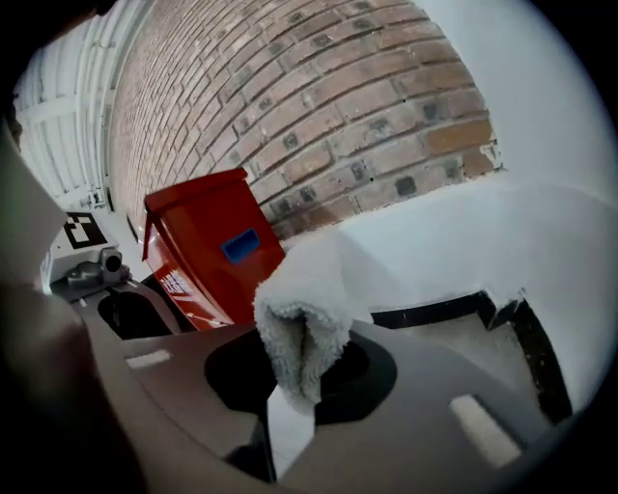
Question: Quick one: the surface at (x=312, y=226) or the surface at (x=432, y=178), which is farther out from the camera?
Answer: The surface at (x=312, y=226).

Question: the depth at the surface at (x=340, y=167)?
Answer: 0.279 metres.

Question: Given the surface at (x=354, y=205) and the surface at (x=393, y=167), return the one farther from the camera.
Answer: The surface at (x=354, y=205).

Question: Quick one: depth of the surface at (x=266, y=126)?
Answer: 0.283 metres.

